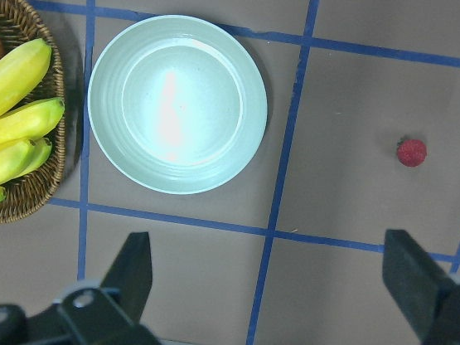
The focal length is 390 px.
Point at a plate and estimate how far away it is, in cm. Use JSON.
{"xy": [177, 98], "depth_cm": 43.9}
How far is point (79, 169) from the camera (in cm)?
47.6
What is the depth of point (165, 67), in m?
0.43
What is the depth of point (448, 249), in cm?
48.5
